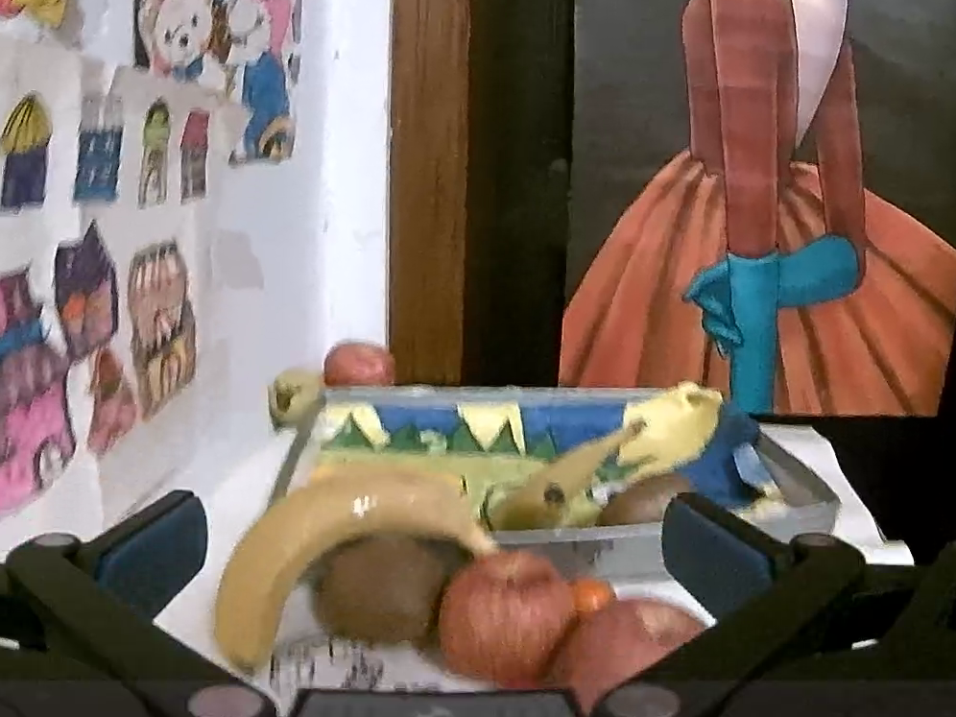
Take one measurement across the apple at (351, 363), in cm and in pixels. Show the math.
True size ≈ 6.8 cm
Edge pixels: (323, 364), (394, 362)
Size in the image = √((394 − 323)² + (364 − 362)²) = 71 px
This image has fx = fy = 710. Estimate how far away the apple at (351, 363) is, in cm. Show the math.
Distance from the camera = focal length × true size ÷ size in the image = 710 × 6.8 ÷ 71 = 68.0 cm
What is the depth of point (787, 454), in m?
0.47
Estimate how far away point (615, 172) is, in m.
0.87
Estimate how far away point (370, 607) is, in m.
0.33
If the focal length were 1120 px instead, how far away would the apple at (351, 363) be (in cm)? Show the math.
Distance from the camera = focal length × true size ÷ size in the image = 1120 × 6.8 ÷ 71 = 107.3 cm
